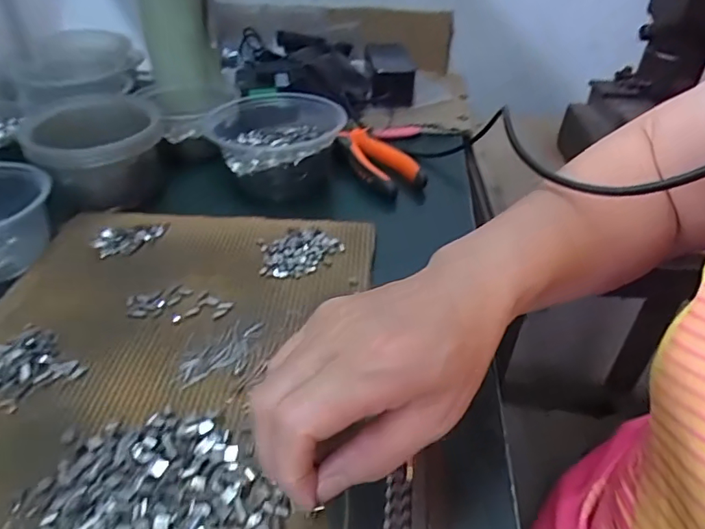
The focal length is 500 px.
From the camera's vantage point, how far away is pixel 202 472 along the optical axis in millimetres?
256

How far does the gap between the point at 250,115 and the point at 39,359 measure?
323 millimetres

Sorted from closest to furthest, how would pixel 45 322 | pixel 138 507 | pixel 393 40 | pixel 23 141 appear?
pixel 138 507 < pixel 45 322 < pixel 23 141 < pixel 393 40

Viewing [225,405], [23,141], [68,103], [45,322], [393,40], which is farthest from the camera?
[393,40]

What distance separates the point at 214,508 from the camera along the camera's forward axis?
239mm

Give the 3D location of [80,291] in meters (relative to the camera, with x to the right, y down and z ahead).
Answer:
(-0.200, 0.020, 0.370)

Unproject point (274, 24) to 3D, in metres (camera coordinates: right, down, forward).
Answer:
(-0.116, -0.360, 0.755)

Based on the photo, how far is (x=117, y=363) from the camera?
31.4 cm

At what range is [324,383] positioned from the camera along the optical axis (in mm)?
195

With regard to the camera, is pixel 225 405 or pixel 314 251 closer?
pixel 225 405

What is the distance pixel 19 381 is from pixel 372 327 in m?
0.232

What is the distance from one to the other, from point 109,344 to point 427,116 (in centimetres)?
49.5

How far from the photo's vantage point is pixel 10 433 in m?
0.278

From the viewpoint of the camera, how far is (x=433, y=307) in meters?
0.222

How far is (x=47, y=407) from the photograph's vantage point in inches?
11.37

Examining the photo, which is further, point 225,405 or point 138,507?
point 225,405

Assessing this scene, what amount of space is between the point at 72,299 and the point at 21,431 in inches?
4.34

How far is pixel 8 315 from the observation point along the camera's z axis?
34.8cm

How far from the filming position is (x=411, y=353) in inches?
7.74

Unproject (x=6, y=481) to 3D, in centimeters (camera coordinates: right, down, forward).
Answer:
(-17.5, 11.0, 25.4)

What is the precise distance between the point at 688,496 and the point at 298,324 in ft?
0.762

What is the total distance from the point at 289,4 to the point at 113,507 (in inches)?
27.08

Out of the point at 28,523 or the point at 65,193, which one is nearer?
the point at 28,523
